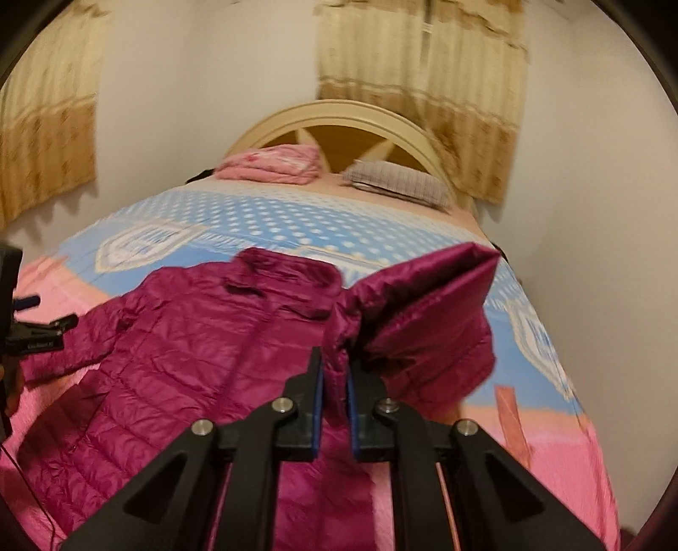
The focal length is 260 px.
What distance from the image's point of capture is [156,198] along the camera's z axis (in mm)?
953

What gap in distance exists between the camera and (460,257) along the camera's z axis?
9.4 centimetres

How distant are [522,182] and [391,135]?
0.984 meters

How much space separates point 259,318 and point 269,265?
6.10 inches

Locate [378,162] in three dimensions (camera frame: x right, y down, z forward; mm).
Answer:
(278, -745, 1383)

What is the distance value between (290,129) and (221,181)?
677 mm

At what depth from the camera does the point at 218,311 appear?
38.6 centimetres

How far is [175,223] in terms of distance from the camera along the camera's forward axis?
726 millimetres

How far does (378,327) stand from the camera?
0.100 m

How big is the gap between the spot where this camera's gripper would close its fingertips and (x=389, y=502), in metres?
0.207

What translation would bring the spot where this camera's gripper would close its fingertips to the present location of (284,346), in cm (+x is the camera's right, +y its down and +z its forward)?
(-6.6, 4.2, 21.7)

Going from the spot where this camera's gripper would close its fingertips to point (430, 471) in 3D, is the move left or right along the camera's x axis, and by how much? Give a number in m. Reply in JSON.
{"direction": "right", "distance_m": 0.022}

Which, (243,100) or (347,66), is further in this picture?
(243,100)

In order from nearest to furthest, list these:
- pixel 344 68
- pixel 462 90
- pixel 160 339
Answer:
pixel 160 339 → pixel 462 90 → pixel 344 68

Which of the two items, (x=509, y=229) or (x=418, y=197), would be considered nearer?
(x=418, y=197)

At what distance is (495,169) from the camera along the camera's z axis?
4.364 ft

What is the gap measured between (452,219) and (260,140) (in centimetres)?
142.9

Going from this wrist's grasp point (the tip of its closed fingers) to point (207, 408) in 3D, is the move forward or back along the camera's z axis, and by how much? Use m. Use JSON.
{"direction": "forward", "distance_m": 0.125}

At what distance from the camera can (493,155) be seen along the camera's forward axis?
1277mm

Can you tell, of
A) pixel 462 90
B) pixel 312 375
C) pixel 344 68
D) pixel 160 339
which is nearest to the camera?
pixel 312 375

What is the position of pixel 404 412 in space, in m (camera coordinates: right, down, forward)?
(0.022, 0.037, 0.071)

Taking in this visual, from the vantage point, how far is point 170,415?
0.228m

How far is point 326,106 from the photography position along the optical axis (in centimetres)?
142.4

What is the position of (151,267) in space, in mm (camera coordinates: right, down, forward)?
(-421, -52, 500)

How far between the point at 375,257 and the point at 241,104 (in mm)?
1782

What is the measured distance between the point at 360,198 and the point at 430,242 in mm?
490
